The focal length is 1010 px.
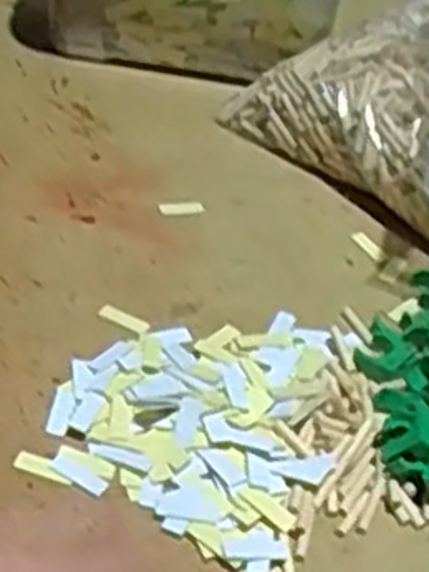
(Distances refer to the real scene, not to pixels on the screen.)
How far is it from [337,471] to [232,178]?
250mm

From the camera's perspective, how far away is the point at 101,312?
1.748ft

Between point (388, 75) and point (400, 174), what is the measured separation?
0.069m

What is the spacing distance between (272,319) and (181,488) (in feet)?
0.440

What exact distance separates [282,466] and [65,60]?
390mm

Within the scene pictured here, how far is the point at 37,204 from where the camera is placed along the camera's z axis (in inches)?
23.46

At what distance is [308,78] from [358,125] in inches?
1.98

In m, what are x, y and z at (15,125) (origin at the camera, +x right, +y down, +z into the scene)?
(-0.130, -0.105, 0.661)

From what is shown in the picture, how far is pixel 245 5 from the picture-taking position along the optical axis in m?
0.715

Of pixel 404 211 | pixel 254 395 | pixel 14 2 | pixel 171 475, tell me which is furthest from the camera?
pixel 14 2

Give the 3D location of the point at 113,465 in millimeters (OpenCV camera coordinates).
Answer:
(-46, 81, 452)

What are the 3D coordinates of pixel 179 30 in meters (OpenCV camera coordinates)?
(-0.025, -0.178, 0.721)

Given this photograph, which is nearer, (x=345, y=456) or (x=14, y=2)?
(x=345, y=456)

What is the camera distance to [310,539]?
44.1 centimetres

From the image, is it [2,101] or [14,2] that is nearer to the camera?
[2,101]

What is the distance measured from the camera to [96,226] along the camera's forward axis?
595mm

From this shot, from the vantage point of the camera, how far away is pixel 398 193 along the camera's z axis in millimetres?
629

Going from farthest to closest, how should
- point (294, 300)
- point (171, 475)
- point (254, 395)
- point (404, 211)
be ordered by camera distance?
point (404, 211) > point (294, 300) > point (254, 395) > point (171, 475)

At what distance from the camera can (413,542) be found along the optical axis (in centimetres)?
45.4

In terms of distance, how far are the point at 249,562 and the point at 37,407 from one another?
125 millimetres

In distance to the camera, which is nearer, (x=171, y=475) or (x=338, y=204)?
(x=171, y=475)

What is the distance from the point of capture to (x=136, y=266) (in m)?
0.572

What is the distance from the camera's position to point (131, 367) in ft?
1.630
